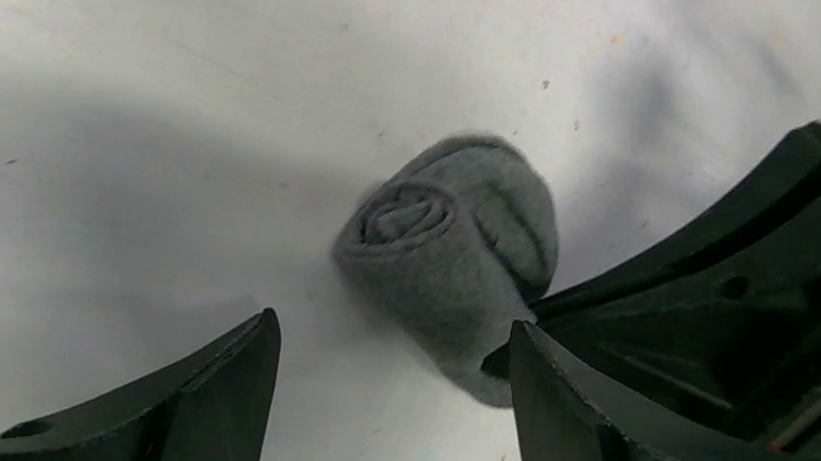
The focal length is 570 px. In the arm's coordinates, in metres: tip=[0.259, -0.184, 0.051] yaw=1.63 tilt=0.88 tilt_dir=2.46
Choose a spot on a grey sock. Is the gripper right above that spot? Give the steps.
Grey sock: pixel (455, 251)
Spot straight below the gripper: (315, 289)
Gap right in the image ≈ 0.029 m
Gap up in the image ≈ 0.014 m
Image right, in the arm's axes = (cos(yaw), sin(yaw)) = (cos(1.63), sin(1.63)) = (-0.059, 0.998)
Image up, in the arm's axes = (-sin(yaw), cos(yaw)) = (-0.998, -0.059)
Move = gap right · image right + gap up · image up = 0.029 · (-0.059, 0.998) + 0.014 · (-0.998, -0.059) = (-0.016, 0.028) m
Target = tip + move = (0.259, -0.184) + (-0.016, 0.028) = (0.243, -0.156) m
Distance to move = √((-0.016)² + 0.028²) = 0.032 m
Lined up (within 0.02 m)? 0.032 ≥ 0.02, so no
